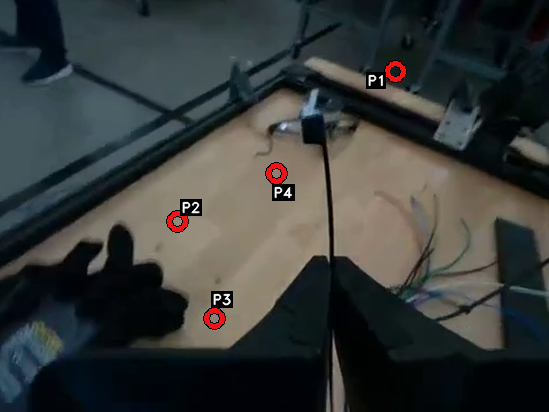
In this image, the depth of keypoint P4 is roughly 49.4cm.
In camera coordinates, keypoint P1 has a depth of 301.9cm.
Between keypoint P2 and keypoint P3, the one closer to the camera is keypoint P3.
